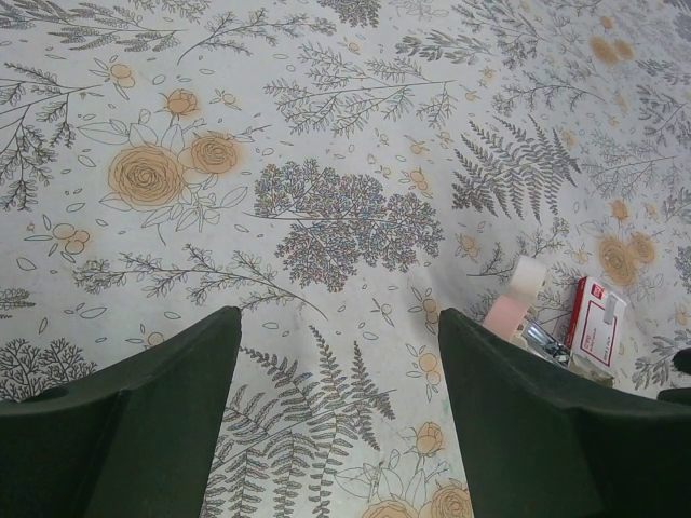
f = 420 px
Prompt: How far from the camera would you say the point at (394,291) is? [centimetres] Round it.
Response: about 27 centimetres

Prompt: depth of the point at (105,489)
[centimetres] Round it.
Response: about 7 centimetres

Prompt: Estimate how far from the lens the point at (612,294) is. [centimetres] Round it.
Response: about 32 centimetres

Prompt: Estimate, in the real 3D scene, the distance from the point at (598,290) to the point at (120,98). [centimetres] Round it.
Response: about 35 centimetres

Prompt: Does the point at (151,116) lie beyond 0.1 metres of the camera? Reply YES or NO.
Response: YES

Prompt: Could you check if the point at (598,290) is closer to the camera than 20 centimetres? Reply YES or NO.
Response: NO

